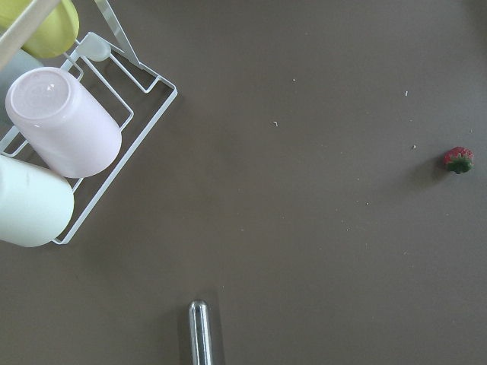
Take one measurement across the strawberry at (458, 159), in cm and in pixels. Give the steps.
Real size: about 3.2 cm
Endpoints: (458, 147), (458, 173)
Size in pixels = 173 - 147 = 26 px
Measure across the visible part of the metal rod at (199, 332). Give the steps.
Real size: about 2.1 cm
Endpoints: (190, 333), (209, 332)
Size in pixels = sqrt((209 - 190)^2 + (333 - 332)^2) = 19 px
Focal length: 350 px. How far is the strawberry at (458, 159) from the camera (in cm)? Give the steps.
Distance = focal length * real size / size in pixels = 350 * 3.2 / 26 = 43.1 cm
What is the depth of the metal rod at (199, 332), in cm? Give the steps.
Distance = focal length * real size / size in pixels = 350 * 2.1 / 19 = 38.7 cm
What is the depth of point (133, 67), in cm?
44.1
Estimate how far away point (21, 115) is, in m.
0.263
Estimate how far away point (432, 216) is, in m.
0.433
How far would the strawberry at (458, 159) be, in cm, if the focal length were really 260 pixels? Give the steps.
Distance = focal length * real size / size in pixels = 260 * 3.2 / 26 = 32.0 cm
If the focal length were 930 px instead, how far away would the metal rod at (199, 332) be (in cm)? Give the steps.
Distance = focal length * real size / size in pixels = 930 * 2.1 / 19 = 102.8 cm
